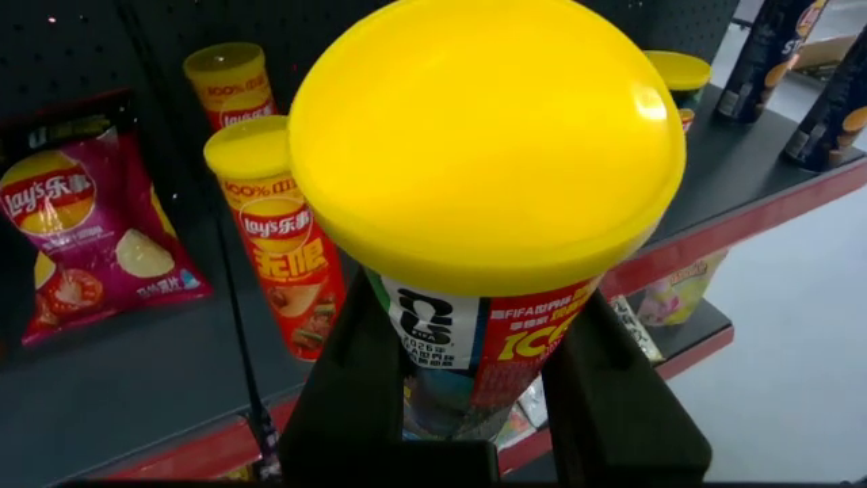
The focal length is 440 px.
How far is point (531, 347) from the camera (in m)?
0.077
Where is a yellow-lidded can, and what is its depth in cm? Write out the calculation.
Location: (489, 149)
Endpoints: (354, 257), (676, 118)
Size in the image = √((676 - 354)² + (257 - 118)²) = 351 px
Actual size ≈ 5.0 cm
Depth = focal length × actual size / size in the image = 440 × 5.0 / 351 = 6.3 cm
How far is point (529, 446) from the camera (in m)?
0.769
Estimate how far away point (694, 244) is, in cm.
50.8
